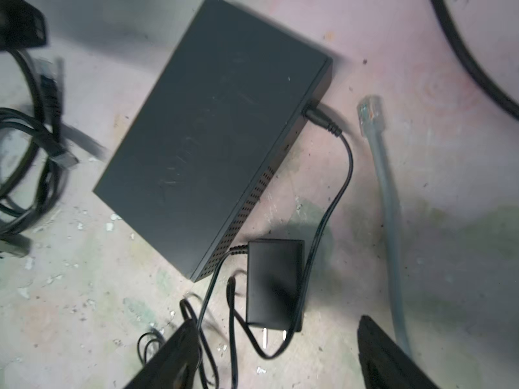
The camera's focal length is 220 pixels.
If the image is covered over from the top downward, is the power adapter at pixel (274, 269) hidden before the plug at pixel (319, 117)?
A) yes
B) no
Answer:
B) no
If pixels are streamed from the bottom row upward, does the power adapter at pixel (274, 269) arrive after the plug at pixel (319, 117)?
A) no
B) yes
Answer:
A) no
